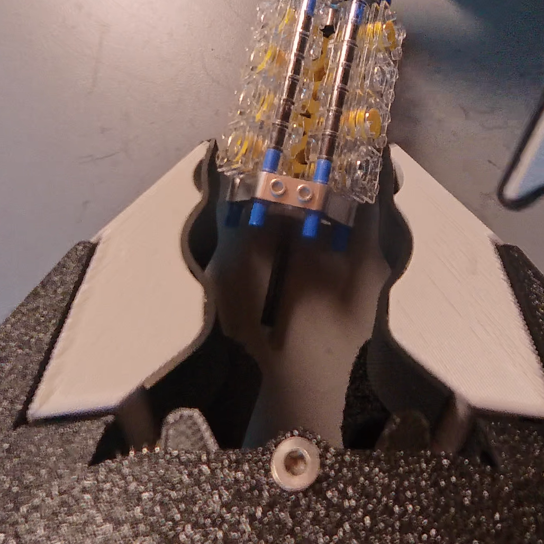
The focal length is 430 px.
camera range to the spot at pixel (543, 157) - 8 centimeters
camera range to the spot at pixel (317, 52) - 13 centimeters
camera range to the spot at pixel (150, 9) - 15 centimeters
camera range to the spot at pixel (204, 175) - 12 centimeters
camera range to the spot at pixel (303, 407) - 14 centimeters
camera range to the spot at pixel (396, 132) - 15 centimeters
